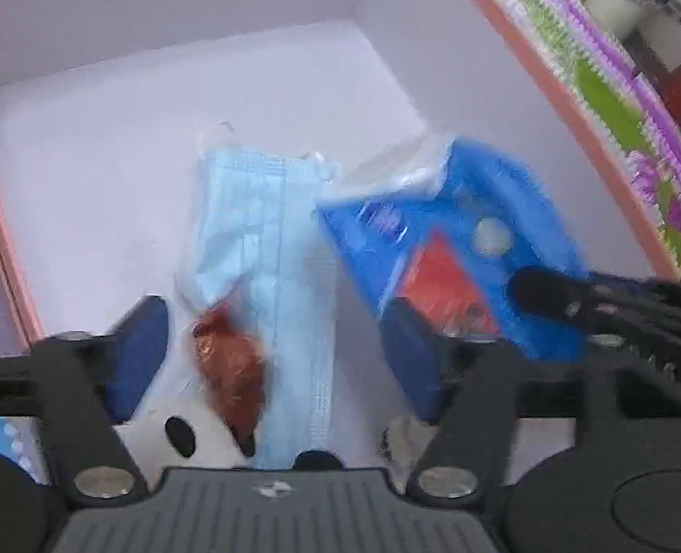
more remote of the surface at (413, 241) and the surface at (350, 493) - the surface at (413, 241)
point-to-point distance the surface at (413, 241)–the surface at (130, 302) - 150 mm
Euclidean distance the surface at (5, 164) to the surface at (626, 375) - 317 mm
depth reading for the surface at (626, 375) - 94 mm
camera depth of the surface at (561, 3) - 622 mm
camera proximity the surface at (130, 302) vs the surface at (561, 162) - the surface at (130, 302)
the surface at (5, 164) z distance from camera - 286 mm
